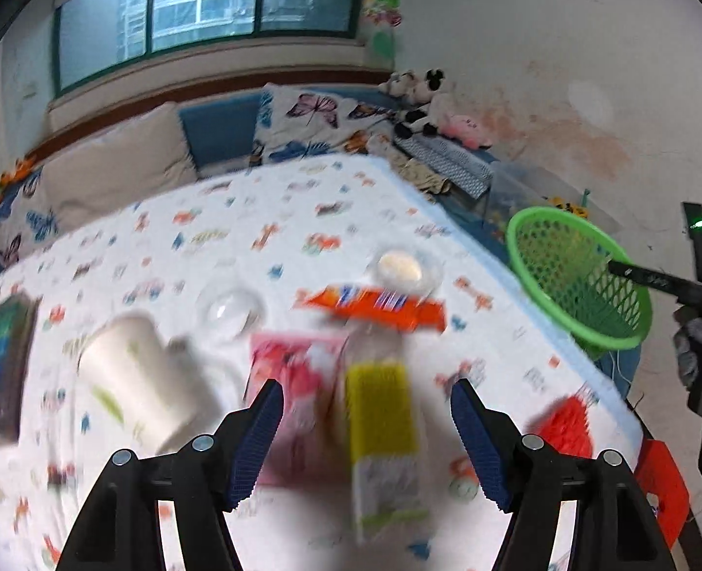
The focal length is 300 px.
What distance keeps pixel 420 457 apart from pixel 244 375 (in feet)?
0.498

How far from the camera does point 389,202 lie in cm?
44.3

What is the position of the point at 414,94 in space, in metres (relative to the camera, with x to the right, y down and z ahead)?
(0.277, -0.879, 1.152)

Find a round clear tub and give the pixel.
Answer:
(405, 265)

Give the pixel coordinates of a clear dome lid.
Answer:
[232,309]

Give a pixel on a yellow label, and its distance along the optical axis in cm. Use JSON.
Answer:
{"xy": [381, 414], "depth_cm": 16.0}

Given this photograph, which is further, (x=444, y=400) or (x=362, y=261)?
(x=362, y=261)

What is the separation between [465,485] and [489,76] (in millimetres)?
1391

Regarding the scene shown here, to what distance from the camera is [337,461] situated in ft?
0.543

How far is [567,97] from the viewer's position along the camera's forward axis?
0.696 meters

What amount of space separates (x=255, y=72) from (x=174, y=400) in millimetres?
1555

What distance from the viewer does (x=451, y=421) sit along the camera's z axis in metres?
0.209

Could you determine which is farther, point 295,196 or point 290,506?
point 295,196

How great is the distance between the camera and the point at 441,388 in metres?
0.230

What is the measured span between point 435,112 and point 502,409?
1271 mm

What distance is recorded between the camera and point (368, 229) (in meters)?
0.386

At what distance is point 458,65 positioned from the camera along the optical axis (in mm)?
1054

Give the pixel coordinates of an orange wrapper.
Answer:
(381, 307)

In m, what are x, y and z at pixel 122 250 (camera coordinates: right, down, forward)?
(-0.320, -0.055, 0.331)

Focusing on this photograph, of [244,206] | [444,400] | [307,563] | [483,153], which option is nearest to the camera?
[307,563]

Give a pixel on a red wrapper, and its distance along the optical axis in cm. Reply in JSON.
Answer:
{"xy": [566, 424], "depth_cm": 16.1}

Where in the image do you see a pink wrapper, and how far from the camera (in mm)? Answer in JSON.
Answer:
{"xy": [293, 361], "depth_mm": 210}

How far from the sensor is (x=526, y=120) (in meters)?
0.900
